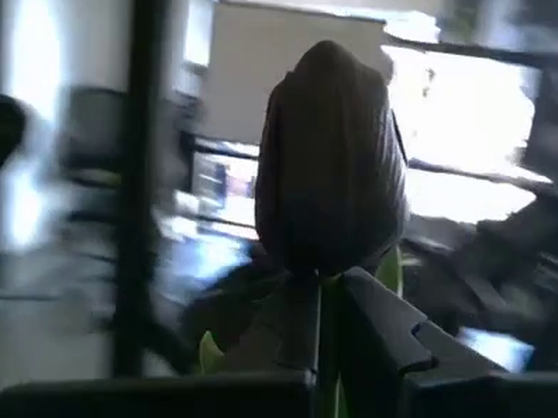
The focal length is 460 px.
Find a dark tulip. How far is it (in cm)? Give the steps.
Position in the image: (333, 213)
Edge pixels: (331, 42), (331, 273)
Apparent span = 273 - 42 = 231 px
Real span ≈ 4.9 cm
Distance = focal length * real span / apparent span = 460 * 4.9 / 231 = 9.8 cm
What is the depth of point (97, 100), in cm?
320.9
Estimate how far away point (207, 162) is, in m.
3.041
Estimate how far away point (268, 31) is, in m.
2.794
